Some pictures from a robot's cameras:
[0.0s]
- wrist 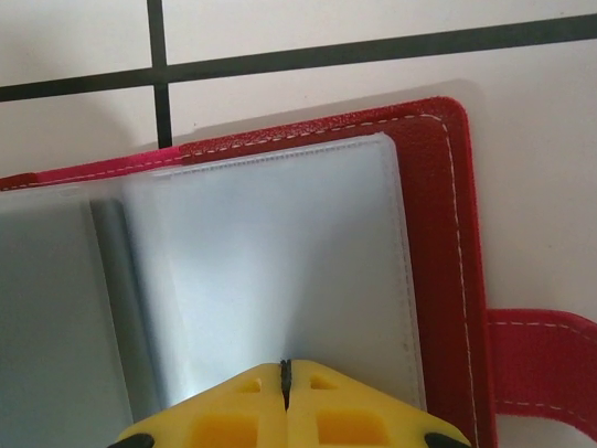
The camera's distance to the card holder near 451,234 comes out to eighty-five millimetres.
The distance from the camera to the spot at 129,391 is one hundred millimetres.
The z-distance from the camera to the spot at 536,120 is seventy-nine millimetres.
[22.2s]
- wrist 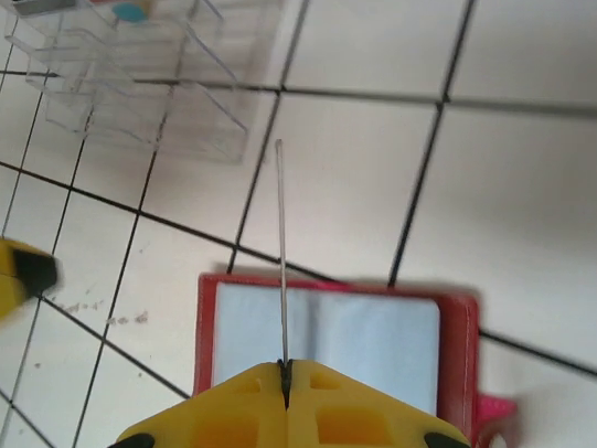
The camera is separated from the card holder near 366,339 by two hundred ten millimetres.
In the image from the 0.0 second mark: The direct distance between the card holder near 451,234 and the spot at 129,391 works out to eighty millimetres.
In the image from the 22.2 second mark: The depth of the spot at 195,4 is three hundred twenty-two millimetres.
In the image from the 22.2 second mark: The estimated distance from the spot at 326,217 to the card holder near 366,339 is sixty-eight millimetres.
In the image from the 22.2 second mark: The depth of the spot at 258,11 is two hundred eighty-seven millimetres.
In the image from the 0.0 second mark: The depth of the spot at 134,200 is ninety-nine millimetres.
